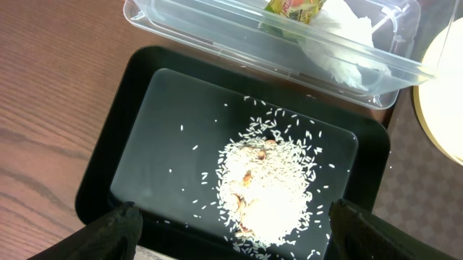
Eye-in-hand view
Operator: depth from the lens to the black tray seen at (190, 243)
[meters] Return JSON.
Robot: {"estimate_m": 0.248}
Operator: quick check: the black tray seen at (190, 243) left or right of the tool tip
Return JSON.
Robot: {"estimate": "left"}
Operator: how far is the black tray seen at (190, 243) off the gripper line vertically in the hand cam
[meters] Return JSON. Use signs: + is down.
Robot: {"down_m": 0.144}
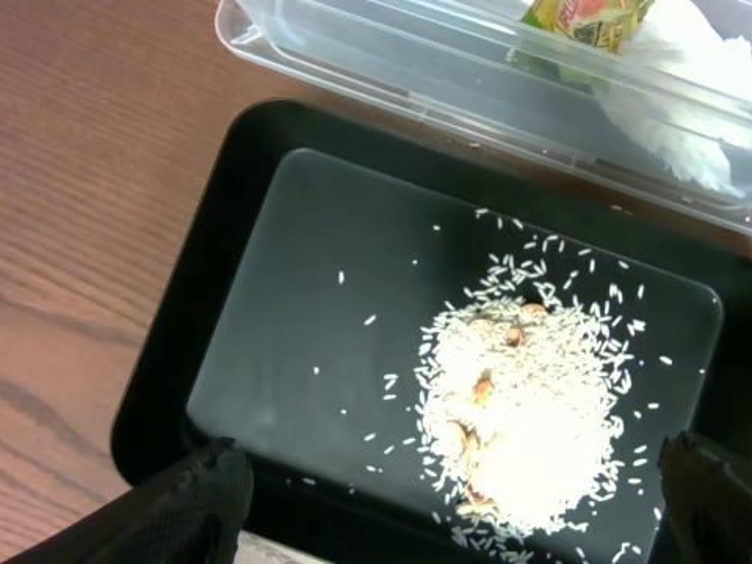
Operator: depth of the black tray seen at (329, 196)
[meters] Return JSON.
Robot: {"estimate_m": 0.268}
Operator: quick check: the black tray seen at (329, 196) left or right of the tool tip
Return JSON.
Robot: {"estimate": "left"}
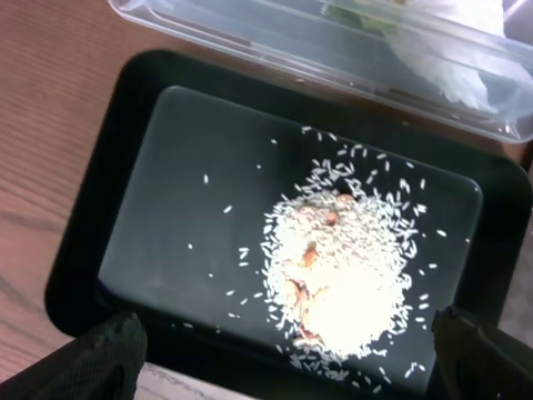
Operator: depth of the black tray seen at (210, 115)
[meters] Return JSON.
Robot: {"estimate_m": 0.261}
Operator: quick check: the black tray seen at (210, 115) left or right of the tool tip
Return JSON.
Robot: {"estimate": "left"}
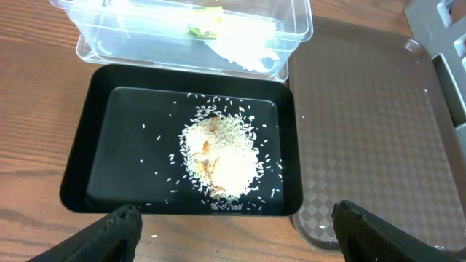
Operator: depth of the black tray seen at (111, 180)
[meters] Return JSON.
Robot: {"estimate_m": 0.291}
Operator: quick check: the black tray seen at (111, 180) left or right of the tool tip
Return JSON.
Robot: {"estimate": "left"}
